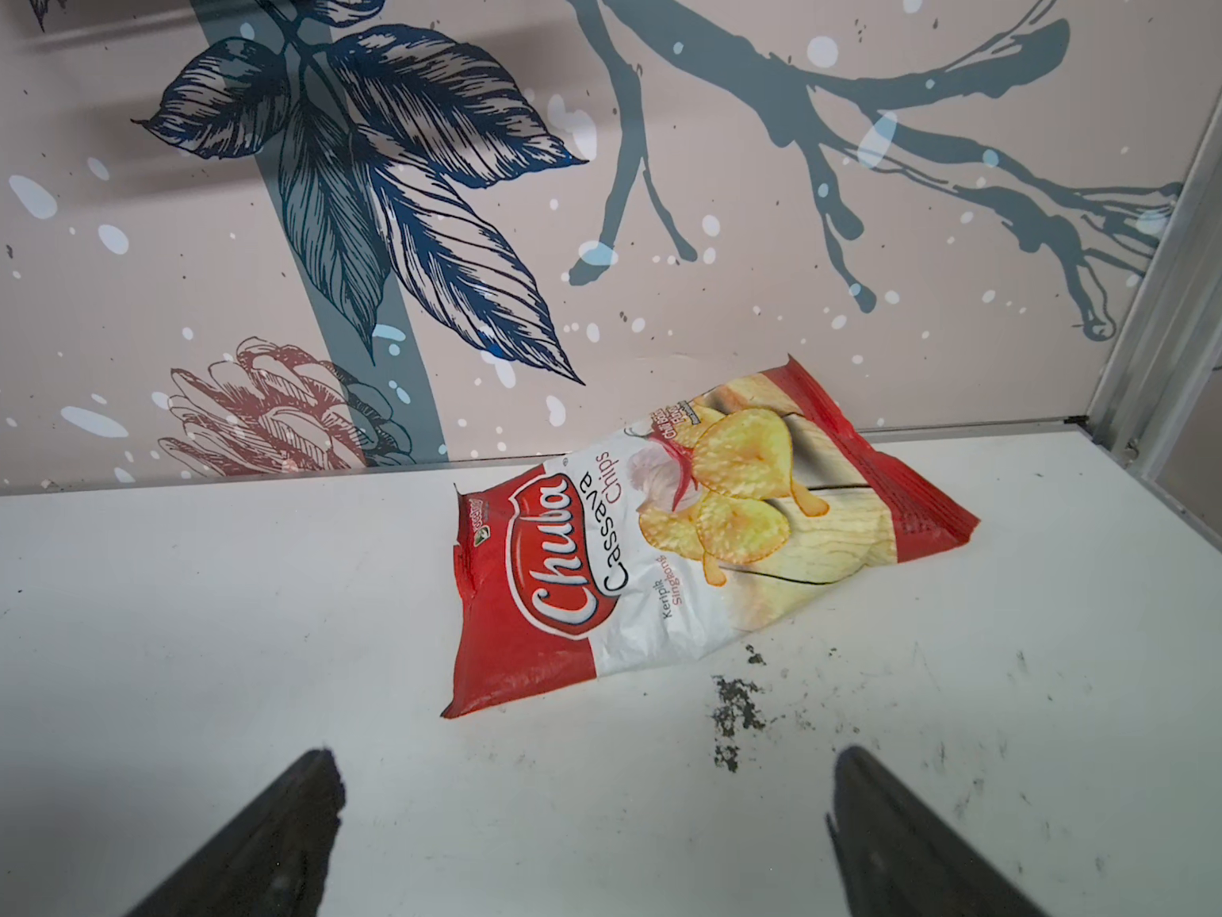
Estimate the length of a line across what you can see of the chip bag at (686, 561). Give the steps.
Real size ≈ 14.5 cm
Edges: (629, 427), (722, 645)
Size in the image = √((722 - 629)² + (645 - 427)²) = 237 px
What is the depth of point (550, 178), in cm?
39.6
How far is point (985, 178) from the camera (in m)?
0.363
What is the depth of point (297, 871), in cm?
8.1
